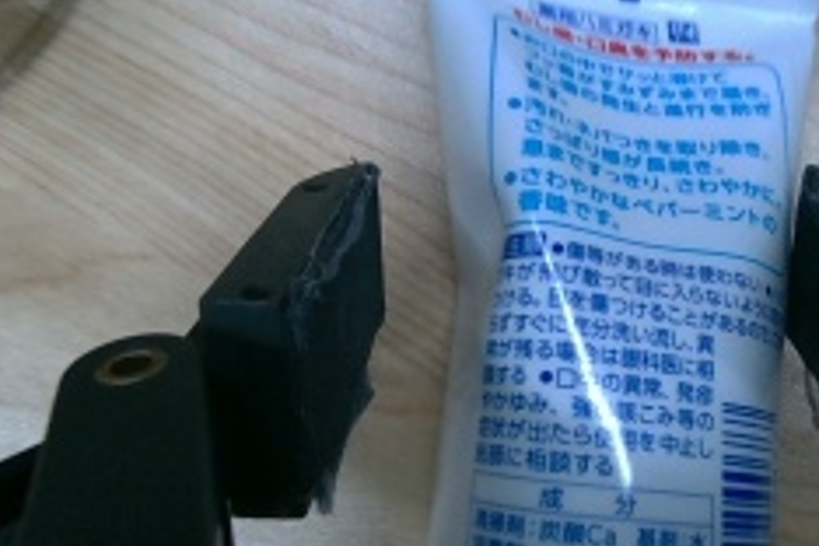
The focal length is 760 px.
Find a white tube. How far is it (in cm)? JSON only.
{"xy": [617, 285], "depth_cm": 8.3}
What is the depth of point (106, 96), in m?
0.12
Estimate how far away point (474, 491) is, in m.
0.08
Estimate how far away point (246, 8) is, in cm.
12.1
